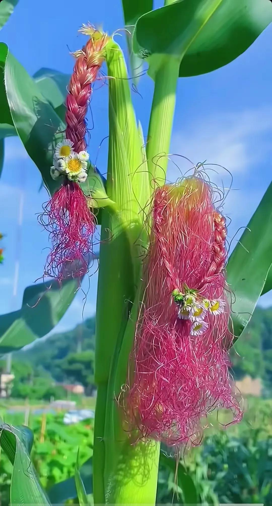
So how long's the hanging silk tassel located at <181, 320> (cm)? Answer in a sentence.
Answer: The maximum extent of the hanging silk tassel located at <181, 320> is roughly 18 cm.
